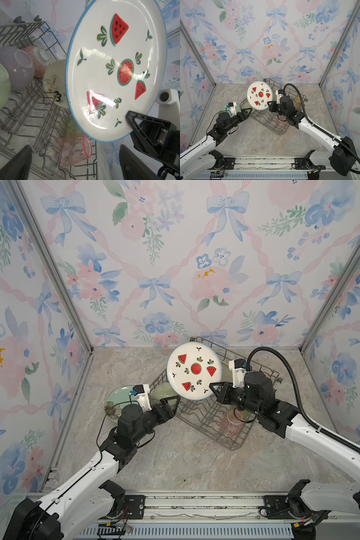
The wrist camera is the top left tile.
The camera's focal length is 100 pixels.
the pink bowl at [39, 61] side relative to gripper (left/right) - left
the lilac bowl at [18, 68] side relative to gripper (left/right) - left
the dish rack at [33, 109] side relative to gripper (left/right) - left
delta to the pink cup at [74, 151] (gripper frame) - left: 0.001 metres / down: 0.208 metres / forward: 0.144 metres
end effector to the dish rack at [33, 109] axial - 0.205 metres
